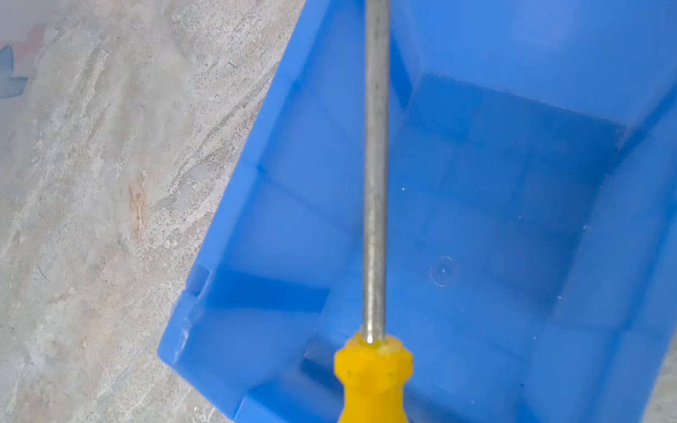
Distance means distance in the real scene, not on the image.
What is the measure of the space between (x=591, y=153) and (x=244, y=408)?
0.232 m

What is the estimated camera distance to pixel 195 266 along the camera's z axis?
0.541ft

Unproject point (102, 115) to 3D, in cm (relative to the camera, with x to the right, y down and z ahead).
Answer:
(-21.4, -8.0, 37.8)

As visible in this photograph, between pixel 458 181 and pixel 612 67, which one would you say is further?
pixel 458 181

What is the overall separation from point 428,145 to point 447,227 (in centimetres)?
5.4

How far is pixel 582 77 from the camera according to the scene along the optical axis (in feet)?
0.616

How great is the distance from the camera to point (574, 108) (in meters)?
0.210

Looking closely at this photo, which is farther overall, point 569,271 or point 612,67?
point 569,271

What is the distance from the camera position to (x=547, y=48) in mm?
182

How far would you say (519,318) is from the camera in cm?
20.0

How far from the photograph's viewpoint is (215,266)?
0.535ft

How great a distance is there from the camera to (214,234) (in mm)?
165

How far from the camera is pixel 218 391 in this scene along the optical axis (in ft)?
0.597

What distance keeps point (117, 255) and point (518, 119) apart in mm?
328

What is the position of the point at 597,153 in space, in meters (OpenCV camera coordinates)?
(0.149, -0.031, 0.202)

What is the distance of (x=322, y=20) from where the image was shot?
17.1cm

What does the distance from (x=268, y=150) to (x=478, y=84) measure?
0.150m

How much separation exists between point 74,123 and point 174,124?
0.402ft

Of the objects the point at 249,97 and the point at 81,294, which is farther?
the point at 81,294

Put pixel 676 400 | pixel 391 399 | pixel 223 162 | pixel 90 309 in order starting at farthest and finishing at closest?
pixel 90 309 > pixel 223 162 > pixel 676 400 > pixel 391 399

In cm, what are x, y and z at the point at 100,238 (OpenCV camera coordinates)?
(-20.3, 2.4, 34.5)

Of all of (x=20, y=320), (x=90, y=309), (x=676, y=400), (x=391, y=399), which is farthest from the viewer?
(x=20, y=320)

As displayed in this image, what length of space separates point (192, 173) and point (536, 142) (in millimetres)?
259
